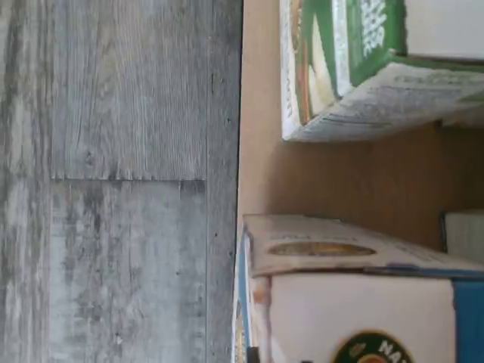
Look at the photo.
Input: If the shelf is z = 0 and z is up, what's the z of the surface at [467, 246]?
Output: 34 mm.
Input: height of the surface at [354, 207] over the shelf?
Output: 0 mm.
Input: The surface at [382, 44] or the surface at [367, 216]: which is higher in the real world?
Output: The surface at [382, 44].
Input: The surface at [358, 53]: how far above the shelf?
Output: 180 mm.
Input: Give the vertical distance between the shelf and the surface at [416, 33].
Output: 203 mm.
